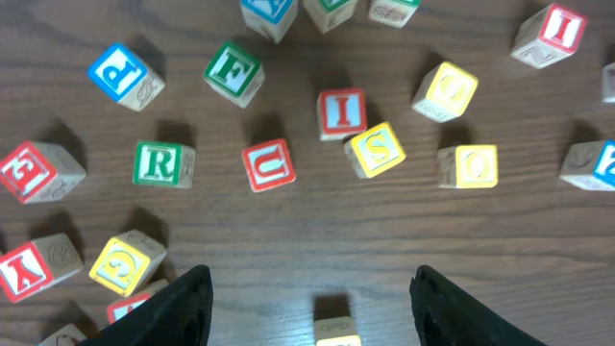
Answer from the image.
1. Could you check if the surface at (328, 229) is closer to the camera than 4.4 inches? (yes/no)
No.
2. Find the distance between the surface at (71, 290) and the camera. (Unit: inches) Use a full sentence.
The camera is separated from the surface at (71, 290) by 9.0 inches.
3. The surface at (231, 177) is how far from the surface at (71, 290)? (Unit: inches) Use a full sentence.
The Euclidean distance from the surface at (71, 290) to the surface at (231, 177) measures 5.7 inches.
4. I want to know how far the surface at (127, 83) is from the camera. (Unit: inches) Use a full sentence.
The surface at (127, 83) is at a depth of 8.1 inches.
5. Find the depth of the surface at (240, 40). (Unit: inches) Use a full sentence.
In this image, the depth of the surface at (240, 40) is roughly 9.5 inches.
